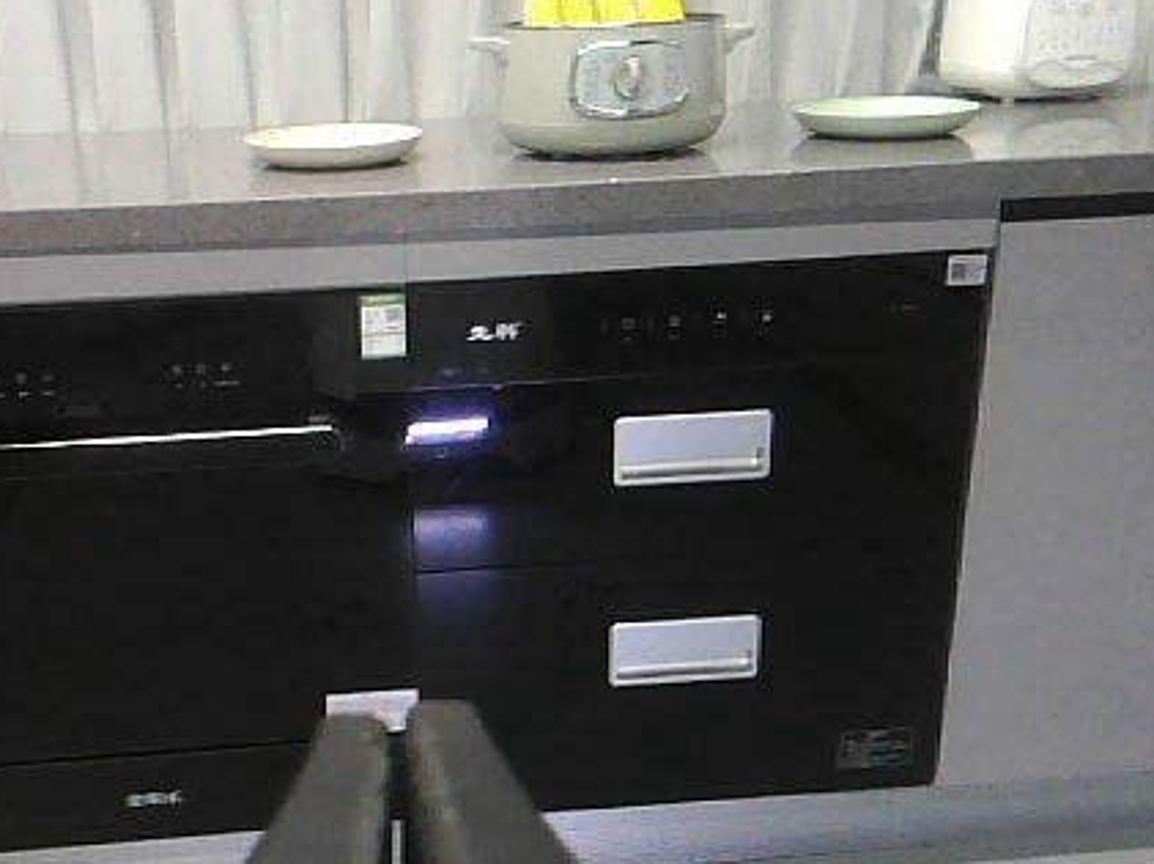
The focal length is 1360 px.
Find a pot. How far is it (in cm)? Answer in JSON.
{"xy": [601, 89], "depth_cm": 136.6}
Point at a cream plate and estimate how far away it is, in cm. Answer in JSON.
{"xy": [322, 144], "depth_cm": 154.0}
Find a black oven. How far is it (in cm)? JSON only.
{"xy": [637, 514], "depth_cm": 143.7}
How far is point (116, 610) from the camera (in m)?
1.42
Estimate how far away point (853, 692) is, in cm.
153.4
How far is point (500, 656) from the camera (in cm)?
147.6
